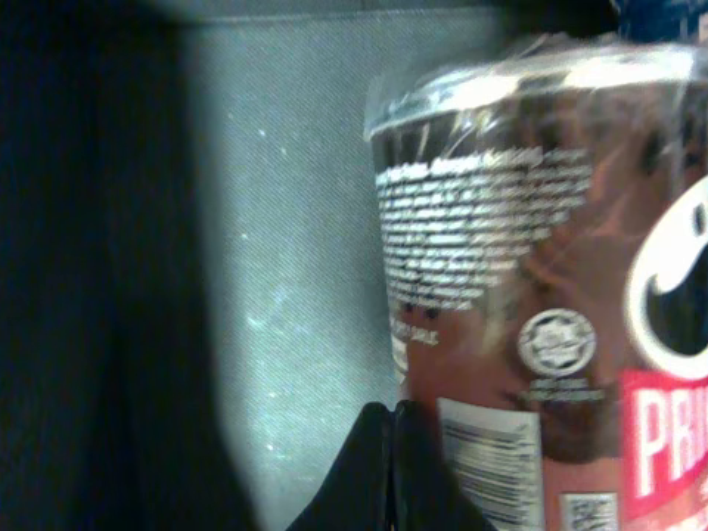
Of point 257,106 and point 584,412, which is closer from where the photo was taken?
point 584,412

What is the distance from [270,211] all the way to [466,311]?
0.259 feet

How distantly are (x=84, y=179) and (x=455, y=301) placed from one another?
0.111 m

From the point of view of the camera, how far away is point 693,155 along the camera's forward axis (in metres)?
0.070

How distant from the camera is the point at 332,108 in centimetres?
13.8

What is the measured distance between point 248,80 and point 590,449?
0.405 feet

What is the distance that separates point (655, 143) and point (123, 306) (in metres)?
0.137

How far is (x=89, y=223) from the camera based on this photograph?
0.136 metres

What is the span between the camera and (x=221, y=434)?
0.146 m

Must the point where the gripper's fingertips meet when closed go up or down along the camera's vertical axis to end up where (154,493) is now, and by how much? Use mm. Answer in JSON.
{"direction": "down", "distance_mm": 34}

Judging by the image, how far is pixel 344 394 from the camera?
5.71 inches

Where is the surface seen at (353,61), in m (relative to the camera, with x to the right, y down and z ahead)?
(0.000, -0.059, 0.137)

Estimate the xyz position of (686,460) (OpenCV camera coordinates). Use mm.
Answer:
(54, 32, 75)

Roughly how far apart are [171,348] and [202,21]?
94mm

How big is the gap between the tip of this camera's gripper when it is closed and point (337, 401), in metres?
0.052

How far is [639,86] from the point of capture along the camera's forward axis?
0.066 meters

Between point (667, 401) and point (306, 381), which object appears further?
point (306, 381)

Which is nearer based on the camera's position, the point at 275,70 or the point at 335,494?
the point at 335,494

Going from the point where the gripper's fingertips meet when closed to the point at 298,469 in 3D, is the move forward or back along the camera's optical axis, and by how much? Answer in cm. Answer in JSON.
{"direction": "forward", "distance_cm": 5.2}

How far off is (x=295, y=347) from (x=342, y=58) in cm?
8.5

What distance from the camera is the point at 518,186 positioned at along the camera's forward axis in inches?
2.82

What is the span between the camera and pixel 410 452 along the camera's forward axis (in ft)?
0.237

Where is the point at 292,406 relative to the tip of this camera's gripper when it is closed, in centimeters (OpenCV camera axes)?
(-2.4, 0.8, 5.1)

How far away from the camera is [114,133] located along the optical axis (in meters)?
0.138

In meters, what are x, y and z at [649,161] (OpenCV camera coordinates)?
(0.044, -0.015, 0.068)
